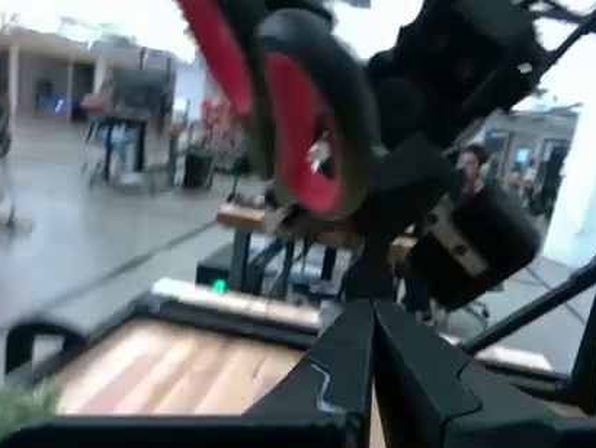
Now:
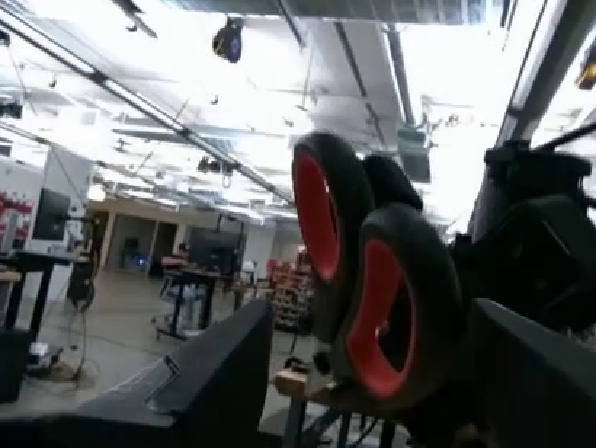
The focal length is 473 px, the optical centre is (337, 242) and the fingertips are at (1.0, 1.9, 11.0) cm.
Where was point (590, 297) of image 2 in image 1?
[513, 77]
